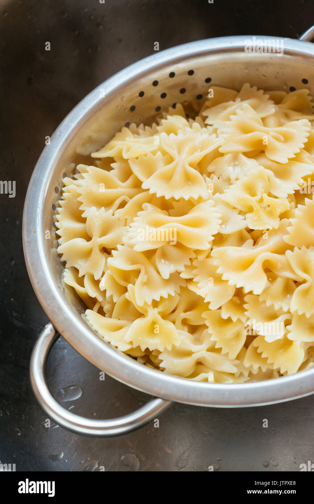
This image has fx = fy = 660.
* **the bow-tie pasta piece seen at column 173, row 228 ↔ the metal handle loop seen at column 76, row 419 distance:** 110 millimeters.
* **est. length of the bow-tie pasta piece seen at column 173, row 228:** 50 millimeters.
